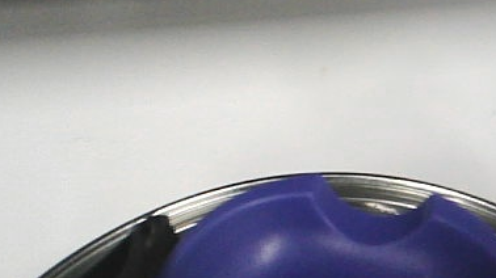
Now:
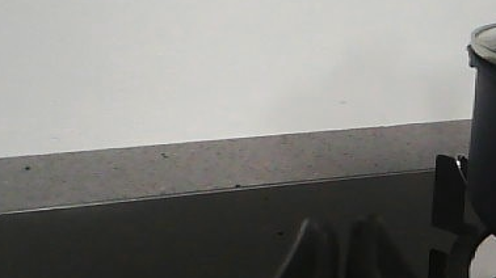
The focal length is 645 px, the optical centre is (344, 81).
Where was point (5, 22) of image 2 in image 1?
out of view
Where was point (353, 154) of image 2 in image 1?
out of view
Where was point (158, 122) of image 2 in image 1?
out of view
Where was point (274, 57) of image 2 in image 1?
out of view
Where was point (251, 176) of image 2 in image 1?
out of view
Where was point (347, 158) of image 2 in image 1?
out of view
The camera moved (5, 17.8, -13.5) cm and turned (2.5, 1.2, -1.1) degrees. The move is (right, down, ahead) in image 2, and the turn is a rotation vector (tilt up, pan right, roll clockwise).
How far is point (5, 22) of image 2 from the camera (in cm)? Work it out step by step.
Match in image 1: out of view, so can't triangulate
Depth by eye ~ 48.7 cm
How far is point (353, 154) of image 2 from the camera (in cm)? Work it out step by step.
Match in image 1: out of view, so can't triangulate
Depth by eye ~ 53.3 cm
